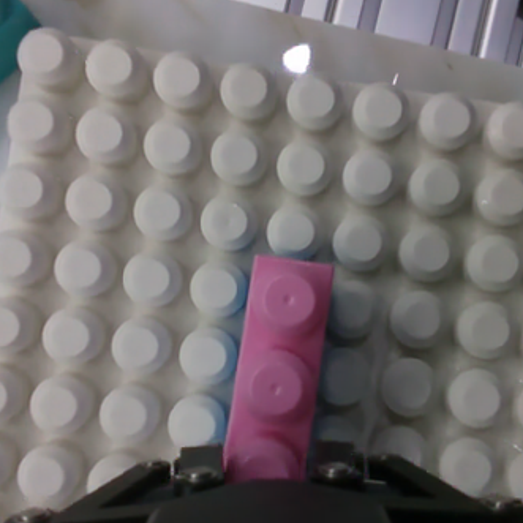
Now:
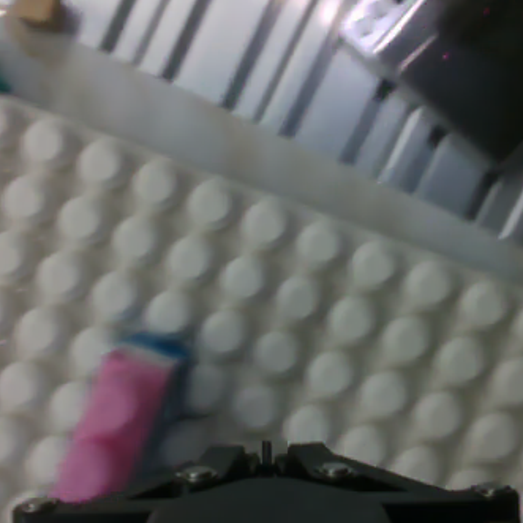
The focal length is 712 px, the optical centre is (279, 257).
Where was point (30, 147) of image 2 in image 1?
[94, 76]
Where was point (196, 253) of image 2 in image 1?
[310, 156]
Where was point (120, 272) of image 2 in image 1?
[225, 197]
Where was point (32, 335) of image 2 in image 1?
[141, 285]
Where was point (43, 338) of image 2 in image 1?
[158, 283]
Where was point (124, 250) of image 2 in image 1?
[223, 172]
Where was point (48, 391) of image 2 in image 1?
[173, 345]
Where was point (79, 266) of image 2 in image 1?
[178, 197]
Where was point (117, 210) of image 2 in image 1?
[204, 132]
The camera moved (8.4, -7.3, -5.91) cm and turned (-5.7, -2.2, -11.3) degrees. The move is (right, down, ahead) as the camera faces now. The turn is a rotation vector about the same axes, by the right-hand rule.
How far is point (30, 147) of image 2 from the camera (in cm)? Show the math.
In image 1: (94, 76)
Lens distortion: small
Corrected for the turn = (94, 76) rotated by (5.7, 2.2, 11.3) degrees = (164, -31)
Disparity in y = -31 − 147 = -178 px
Pixels from centre = -31 − 257 = -288 px
Depth = (focal length × move down − pixels from centre × move ahead) / disparity = (712 × (-7.3) − (-288) × (-5.91)) / (-178) = (-5197.6 − 1702.08) / (-178) = -6899.68 / (-178) = 38.8 cm
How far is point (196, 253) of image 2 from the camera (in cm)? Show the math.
In image 1: (310, 156)
Lens distortion: small
Corrected for the turn = (310, 156) rotated by (5.7, 2.2, 11.3) degrees = (365, 94)
Disparity in x = 365 − 196 = 169 px
Pixels from centre = 365 − 279 = 86 px
Depth = (focal length × move right − pixels from centre × move ahead) / disparity = (712 × 8.4 − 86 × (-5.91)) / 169 = (5980.8 − (-508.26)) / 169 = 6489.06 / 169 = 38.4 cm
